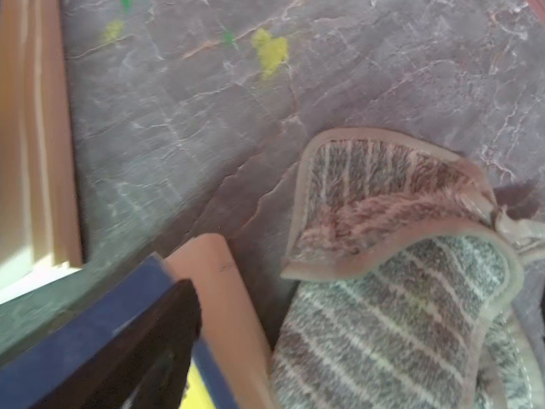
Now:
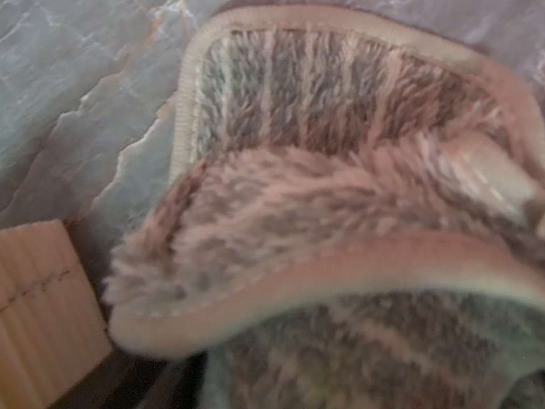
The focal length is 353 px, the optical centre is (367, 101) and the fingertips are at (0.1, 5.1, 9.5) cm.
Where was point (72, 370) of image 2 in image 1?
[245, 314]
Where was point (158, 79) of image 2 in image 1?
[282, 158]
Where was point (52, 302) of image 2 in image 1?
[229, 279]
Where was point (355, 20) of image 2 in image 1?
[393, 136]
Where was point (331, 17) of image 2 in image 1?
[380, 134]
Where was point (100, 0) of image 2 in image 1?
[251, 115]
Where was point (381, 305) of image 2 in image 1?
[435, 261]
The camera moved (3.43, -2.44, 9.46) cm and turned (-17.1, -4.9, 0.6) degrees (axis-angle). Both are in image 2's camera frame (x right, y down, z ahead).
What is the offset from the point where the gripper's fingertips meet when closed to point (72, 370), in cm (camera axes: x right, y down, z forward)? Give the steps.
Same point in image 1: (245, 314)
Lens distortion: small
Without the rotation = (245, 314) rotated by (17.1, 4.9, -0.6) degrees = (291, 187)
Shift in x = 291 - 72 = 219 px
Pixels from centre = 291 - 367 = -76 px
Depth = (focal length · move right - pixels from centre · move ahead) / shift = (353 · 3.43 - (-76) · 9.46) / 219 = (1210.79 - (-718.96)) / 219 = 1929.75 / 219 = 8.8 cm
Right of the camera ≈ -7.4 cm
Down from the camera ≈ 6.3 cm
From the fingertips = (right, down, depth) - fingertips = (-7.4, 6.3, 8.8) - (0.1, 5.1, 9.5) = (-7.5, 1.2, -0.7) cm
Is that point where the fingertips would close? no
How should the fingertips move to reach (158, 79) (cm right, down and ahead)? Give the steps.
Same point in image 1: (282, 158)
Lens distortion: small
Without the rotation = (282, 158) rotated by (17.1, 4.9, -0.6) degrees = (314, 52)
Shift in x = 314 - 158 = 156 px
Pixels from centre = 314 - 367 = -53 px
Depth = (focal length · move right - pixels from centre · move ahead) / shift = (353 · 3.43 - (-53) · 9.46) / 156 = (1210.79 - (-501.38)) / 156 = 1712.17 / 156 = 11.0 cm
Right of the camera = (x - centre x) · depth / focal length = (158 - 367) · 11.0 / 353 = -6.5 cm
Down from the camera = (y - centre y) · depth / focal length = (79 - 101) · 11.0 / 353 = -0.7 cm
From the fingertips = (right, down, depth) - fingertips = (-6.5, -0.7, 11.0) - (0.1, 5.1, 9.5) = (-6.6, -5.8, 1.5) cm
Is that point where the fingertips would close? no
